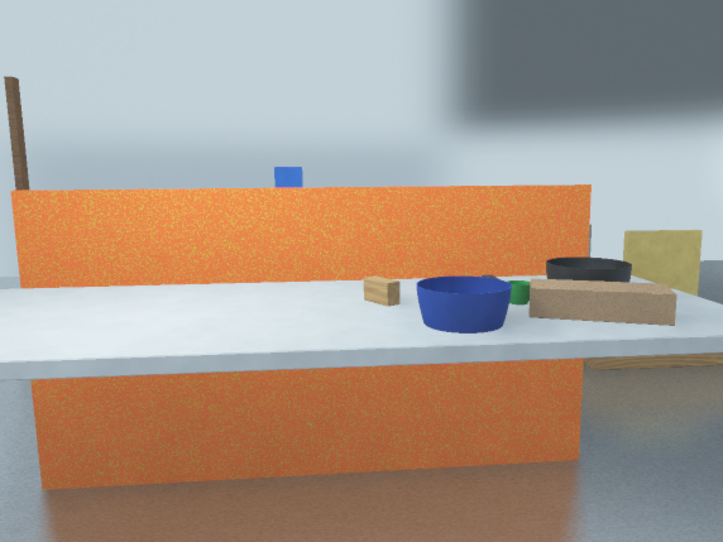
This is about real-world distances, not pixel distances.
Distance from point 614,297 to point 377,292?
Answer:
0.449 m
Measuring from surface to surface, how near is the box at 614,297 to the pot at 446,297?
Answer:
0.047 m
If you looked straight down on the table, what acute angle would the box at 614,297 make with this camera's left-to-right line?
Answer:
18 degrees
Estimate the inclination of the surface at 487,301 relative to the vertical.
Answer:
7 degrees
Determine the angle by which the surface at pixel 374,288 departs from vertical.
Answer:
1 degree
